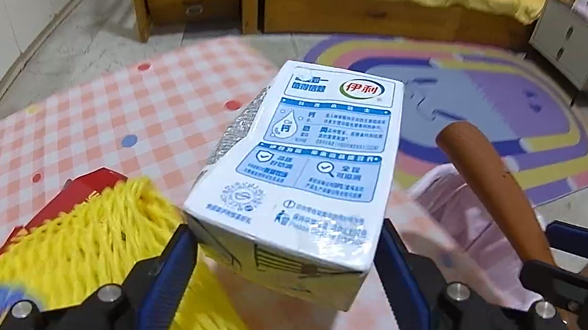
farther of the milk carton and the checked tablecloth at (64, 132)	The checked tablecloth.
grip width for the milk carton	64 millimetres.
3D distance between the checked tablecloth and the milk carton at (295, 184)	262 millimetres.
